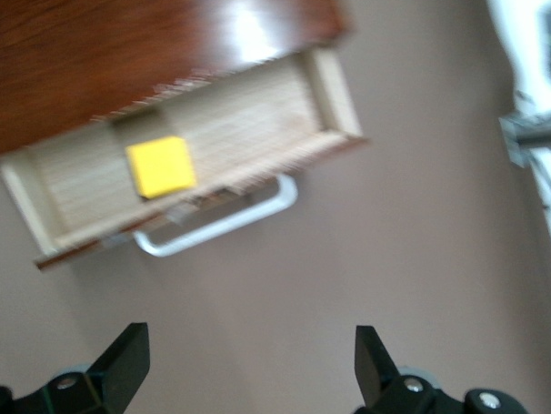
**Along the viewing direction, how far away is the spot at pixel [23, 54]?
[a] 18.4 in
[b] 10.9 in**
b

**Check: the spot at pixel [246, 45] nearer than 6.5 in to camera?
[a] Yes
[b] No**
b

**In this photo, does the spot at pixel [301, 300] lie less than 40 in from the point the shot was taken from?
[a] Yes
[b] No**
a

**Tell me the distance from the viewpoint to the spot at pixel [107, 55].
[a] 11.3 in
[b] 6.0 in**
a

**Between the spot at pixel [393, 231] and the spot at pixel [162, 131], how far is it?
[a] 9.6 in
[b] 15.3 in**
b

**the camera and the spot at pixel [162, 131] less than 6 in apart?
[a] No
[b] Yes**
a

